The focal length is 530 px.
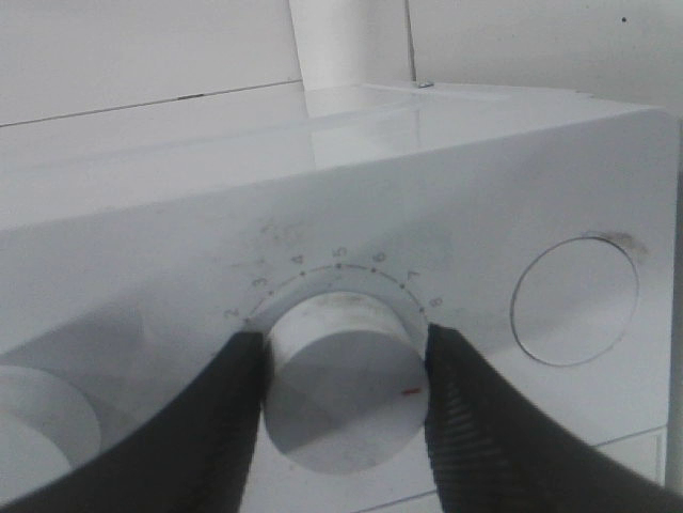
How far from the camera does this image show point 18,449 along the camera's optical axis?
10.5 centimetres

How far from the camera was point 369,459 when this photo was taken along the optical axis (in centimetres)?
11.8

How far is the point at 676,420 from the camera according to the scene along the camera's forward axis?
0.173m

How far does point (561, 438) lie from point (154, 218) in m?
0.086

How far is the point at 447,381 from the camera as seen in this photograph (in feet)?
0.329

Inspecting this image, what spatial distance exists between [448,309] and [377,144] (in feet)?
0.146

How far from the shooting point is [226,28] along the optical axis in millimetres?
826

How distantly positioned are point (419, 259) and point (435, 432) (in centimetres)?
3.8

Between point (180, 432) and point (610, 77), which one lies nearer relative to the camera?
point (180, 432)

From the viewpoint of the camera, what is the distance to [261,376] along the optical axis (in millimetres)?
114

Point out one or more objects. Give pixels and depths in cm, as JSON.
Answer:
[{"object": "round button", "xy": [575, 302], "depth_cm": 13.8}]

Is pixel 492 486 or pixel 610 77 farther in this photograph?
pixel 610 77

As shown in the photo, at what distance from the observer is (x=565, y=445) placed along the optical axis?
0.245ft

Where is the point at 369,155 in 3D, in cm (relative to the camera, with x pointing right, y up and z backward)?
(0.6, 1.9, -12.3)

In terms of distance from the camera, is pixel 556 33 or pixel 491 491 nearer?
pixel 491 491

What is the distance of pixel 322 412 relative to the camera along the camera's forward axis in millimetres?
112

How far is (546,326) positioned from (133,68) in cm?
81.4

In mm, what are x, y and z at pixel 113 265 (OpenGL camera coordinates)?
(-49, -6, -114)
